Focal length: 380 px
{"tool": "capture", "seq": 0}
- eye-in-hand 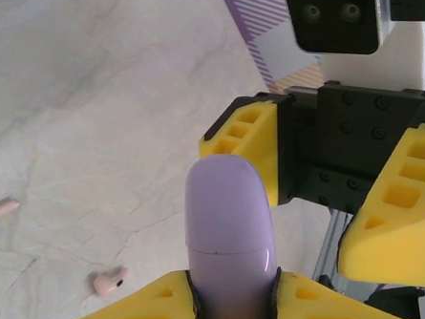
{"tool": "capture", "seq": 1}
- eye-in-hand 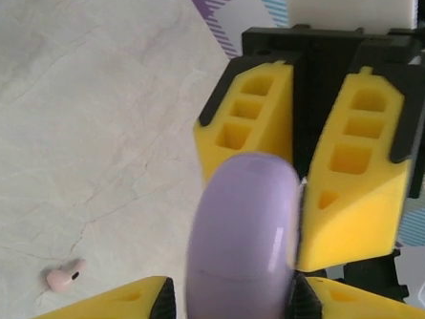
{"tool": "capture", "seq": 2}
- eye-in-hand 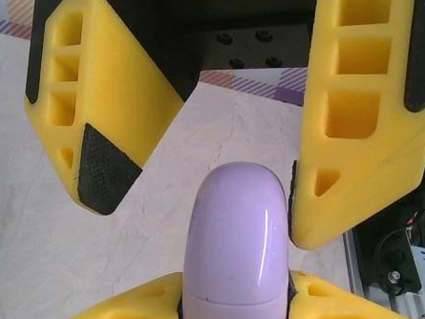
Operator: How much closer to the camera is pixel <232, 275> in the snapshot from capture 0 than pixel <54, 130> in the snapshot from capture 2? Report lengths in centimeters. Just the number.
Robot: 2.7
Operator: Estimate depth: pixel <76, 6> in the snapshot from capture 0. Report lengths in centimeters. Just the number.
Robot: 34.9
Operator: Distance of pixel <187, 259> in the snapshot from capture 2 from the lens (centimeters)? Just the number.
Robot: 6.9
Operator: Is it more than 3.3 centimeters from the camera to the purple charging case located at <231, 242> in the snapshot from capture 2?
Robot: Yep
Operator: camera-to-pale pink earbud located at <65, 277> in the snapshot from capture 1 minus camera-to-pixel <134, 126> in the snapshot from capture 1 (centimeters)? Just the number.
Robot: -12.3
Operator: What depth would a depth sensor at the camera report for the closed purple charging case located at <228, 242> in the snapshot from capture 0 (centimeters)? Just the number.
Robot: 8.1
